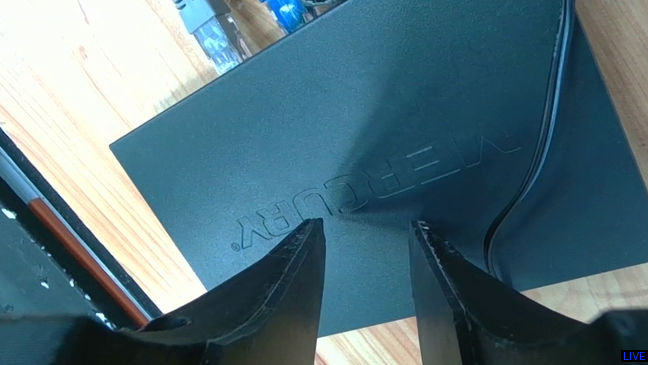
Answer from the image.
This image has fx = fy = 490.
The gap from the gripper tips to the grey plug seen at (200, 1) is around 9 cm.
